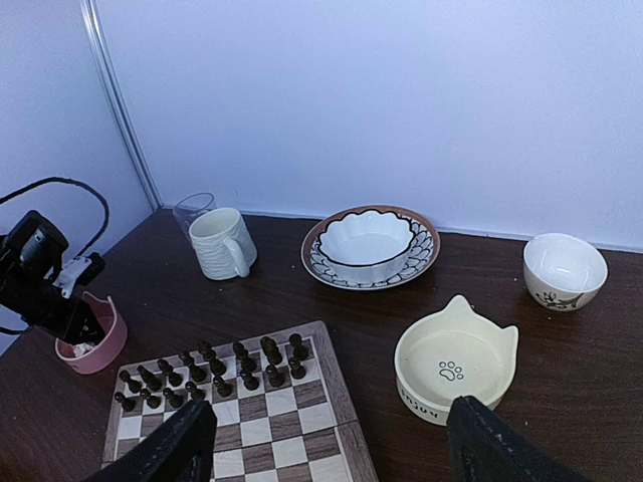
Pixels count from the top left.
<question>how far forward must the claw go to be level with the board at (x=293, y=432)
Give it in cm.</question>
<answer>12.9 centimetres</answer>
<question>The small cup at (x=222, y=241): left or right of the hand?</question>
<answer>left</answer>
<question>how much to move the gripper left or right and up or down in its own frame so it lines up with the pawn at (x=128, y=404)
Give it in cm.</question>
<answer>left 23.5 centimetres; down 22.0 centimetres</answer>
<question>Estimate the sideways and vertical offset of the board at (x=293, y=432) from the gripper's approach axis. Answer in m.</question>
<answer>left 0.033 metres; down 0.200 metres</answer>
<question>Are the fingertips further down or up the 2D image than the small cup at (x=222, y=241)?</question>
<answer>down</answer>
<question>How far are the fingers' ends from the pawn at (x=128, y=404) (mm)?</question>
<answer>356 millimetres</answer>
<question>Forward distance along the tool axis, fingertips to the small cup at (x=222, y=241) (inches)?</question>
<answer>15.7 inches</answer>
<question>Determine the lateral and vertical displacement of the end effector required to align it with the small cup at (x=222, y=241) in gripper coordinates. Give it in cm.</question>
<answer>left 16.2 centimetres; down 12.1 centimetres</answer>
